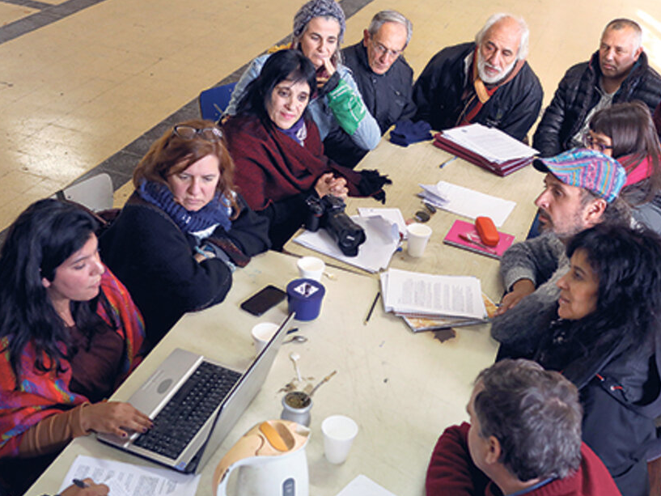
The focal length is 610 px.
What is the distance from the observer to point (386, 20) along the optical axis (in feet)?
11.5

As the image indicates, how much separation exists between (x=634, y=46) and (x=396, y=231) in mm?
2162

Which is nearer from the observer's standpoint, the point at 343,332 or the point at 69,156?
the point at 343,332

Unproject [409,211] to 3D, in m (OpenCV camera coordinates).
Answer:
(0.36, -0.17, 2.80)

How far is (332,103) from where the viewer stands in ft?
10.7

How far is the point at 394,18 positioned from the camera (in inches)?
139

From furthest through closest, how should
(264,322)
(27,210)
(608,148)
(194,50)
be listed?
(194,50) > (608,148) > (264,322) > (27,210)

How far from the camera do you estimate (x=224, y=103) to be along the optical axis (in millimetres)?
3318

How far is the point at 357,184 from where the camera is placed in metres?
2.95

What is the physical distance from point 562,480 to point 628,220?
1.40 metres

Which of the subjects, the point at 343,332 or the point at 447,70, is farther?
the point at 447,70

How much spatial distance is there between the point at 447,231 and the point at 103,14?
226 inches

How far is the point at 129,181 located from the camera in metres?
4.20

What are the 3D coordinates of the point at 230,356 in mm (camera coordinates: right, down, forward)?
(-310, 335, 1874)

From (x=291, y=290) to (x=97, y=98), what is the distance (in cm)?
392

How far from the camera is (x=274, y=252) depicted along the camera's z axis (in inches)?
95.2

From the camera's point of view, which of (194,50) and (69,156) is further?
(194,50)

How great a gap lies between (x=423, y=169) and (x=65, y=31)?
15.9 feet

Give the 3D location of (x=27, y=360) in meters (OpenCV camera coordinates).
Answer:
(-0.84, 0.31, 1.66)

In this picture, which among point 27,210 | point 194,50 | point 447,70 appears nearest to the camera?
point 27,210

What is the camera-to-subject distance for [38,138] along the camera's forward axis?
4.52 m

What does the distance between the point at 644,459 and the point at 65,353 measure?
1.76 m

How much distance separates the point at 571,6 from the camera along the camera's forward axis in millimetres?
9043
